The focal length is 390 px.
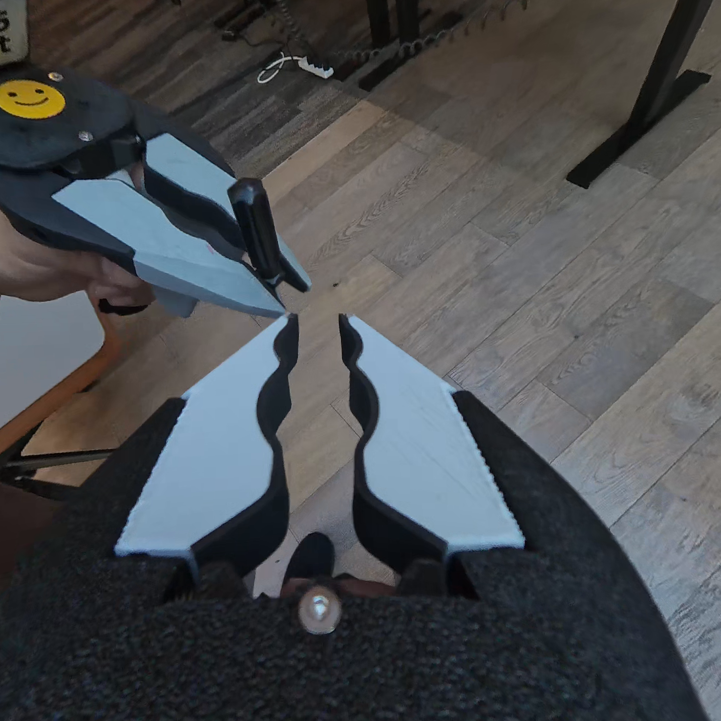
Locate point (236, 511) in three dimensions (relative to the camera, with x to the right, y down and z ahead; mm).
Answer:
(-22, 26, 67)

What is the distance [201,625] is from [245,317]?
136.6cm

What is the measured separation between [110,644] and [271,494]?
0.099 feet

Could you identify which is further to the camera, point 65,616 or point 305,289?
point 305,289

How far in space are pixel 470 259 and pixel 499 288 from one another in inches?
5.52

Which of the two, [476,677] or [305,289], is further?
[305,289]

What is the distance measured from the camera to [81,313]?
481 millimetres

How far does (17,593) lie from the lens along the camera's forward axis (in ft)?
0.172

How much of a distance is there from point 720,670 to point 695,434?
0.451 m

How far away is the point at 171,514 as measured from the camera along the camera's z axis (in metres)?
0.065

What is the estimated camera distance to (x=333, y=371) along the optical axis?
1203 millimetres

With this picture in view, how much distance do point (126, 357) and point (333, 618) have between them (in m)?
1.577

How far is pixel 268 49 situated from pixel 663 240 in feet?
7.059

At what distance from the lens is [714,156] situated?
4.197 ft

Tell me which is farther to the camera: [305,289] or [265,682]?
[305,289]

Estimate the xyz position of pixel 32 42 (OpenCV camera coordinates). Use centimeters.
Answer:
(-273.4, -264.1, 298.6)

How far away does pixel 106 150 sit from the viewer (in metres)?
0.167

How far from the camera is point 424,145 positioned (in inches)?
60.59

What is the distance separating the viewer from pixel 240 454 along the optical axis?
0.077 meters

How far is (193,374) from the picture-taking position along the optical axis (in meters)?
1.283

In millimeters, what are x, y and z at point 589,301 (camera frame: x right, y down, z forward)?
(622, -166, 1154)
